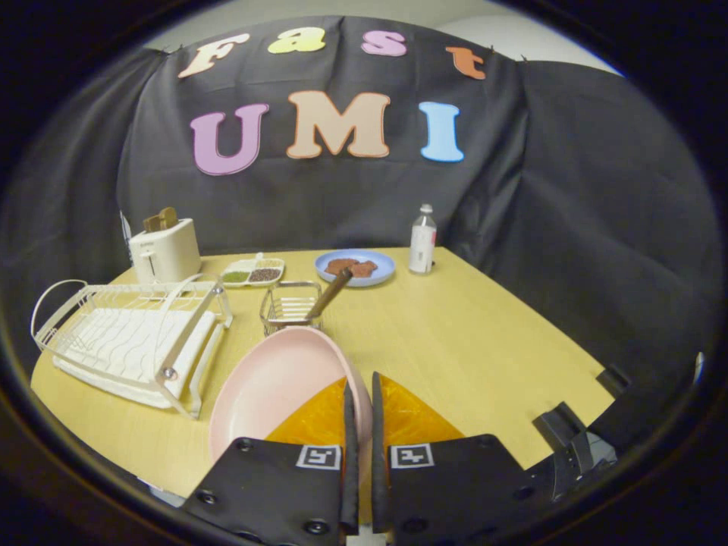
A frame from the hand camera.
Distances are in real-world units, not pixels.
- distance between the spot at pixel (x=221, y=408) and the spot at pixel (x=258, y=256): 22.2 in
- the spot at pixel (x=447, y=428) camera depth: 3.0 in
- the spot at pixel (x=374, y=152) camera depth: 30.0 in
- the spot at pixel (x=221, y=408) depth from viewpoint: 7.0 in
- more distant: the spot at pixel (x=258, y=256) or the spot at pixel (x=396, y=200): the spot at pixel (x=396, y=200)
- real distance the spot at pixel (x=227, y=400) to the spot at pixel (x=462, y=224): 36.2 in
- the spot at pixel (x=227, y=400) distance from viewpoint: 7.5 in
